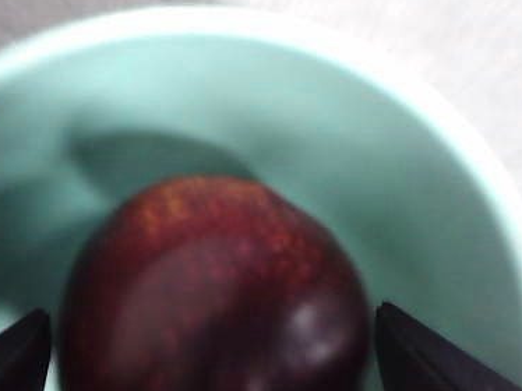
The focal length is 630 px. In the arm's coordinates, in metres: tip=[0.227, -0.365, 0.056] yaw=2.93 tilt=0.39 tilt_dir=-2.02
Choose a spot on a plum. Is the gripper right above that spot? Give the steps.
Plum: pixel (212, 341)
Spot straight below the gripper: (220, 324)
Error right in the image ≈ -0.004 m
Error up in the image ≈ 0.004 m
Image right, in the arm's axes = (cos(yaw), sin(yaw)) = (cos(2.93), sin(2.93)) = (-0.978, 0.210)
Image up, in the arm's axes = (-sin(yaw), cos(yaw)) = (-0.210, -0.978)
Move = error right · image right + error up · image up = -0.004 · (-0.978, 0.210) + 0.004 · (-0.210, -0.978) = (0.003, -0.005) m
Goal = tip + move = (0.227, -0.365) + (0.003, -0.005) = (0.230, -0.370) m
Length of the move = √(0.003² + (-0.005)²) = 0.006 m
Lined up (within 0.02 m)? 0.006 < 0.02, so yes
